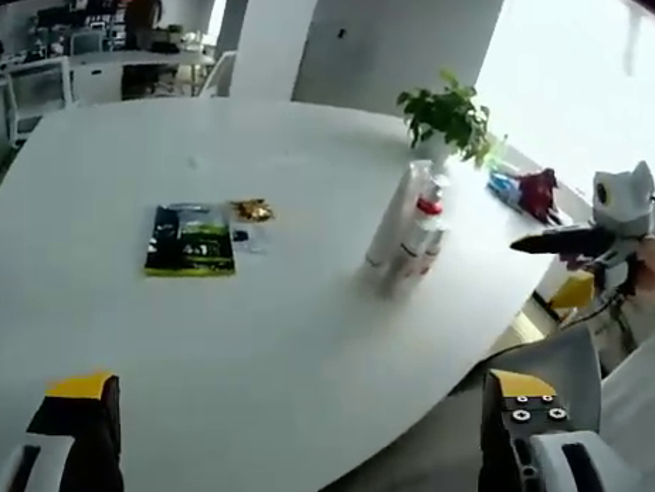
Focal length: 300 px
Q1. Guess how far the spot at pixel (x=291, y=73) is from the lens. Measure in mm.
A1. 2802 millimetres

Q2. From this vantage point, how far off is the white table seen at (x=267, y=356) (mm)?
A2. 293 millimetres

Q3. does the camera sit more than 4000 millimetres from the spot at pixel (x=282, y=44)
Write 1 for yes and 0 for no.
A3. 0

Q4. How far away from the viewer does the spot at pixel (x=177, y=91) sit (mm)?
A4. 3041 millimetres

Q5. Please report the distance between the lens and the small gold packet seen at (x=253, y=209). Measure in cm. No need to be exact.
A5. 49 centimetres

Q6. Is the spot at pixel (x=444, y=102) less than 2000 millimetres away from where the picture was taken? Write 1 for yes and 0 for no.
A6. 1

